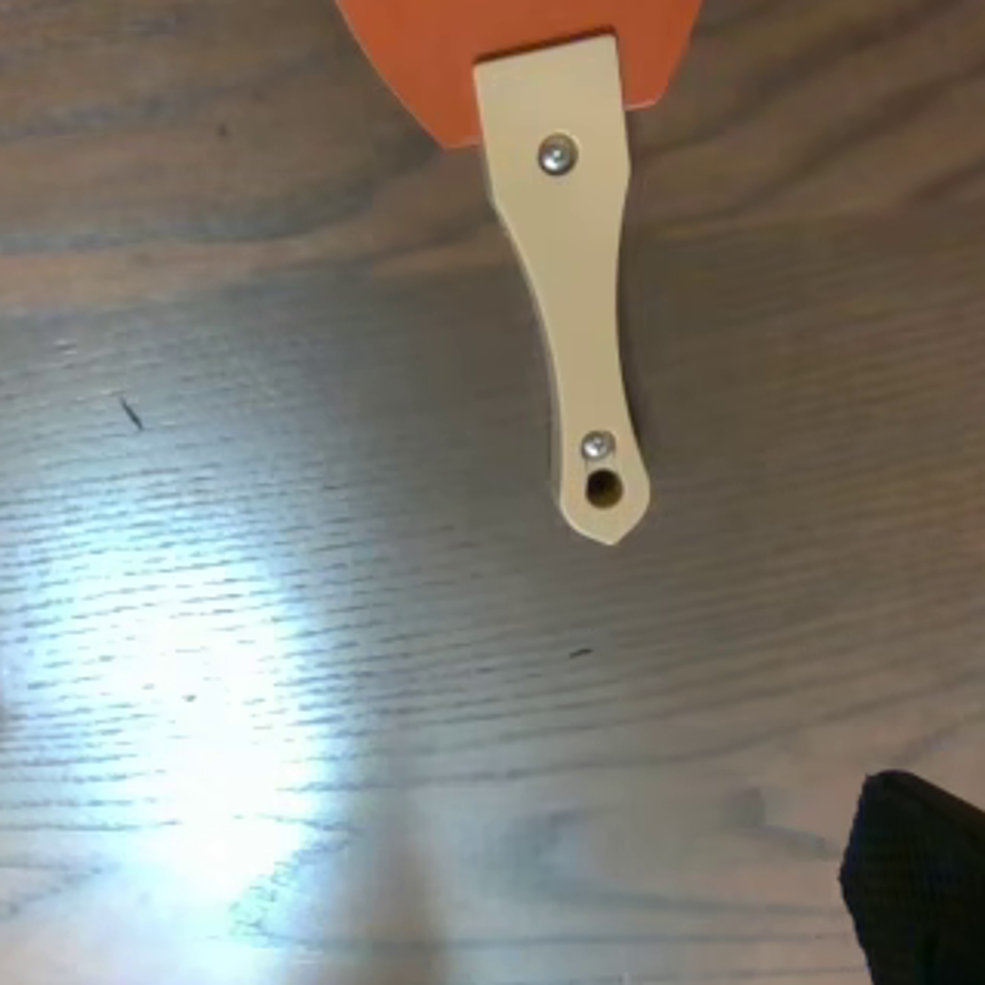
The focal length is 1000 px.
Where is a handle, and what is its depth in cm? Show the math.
Pixel: (546, 90)
Edges: (544, 49), (609, 544)
Size in the image = √((609 - 544)² + (544 - 49)²) = 499 px
Actual size ≈ 12.7 cm
Distance = focal length × actual size / size in the image = 1000 × 12.7 / 499 = 25.5 cm
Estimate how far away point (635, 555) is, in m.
0.294
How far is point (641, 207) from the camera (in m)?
0.259
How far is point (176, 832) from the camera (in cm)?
32.5
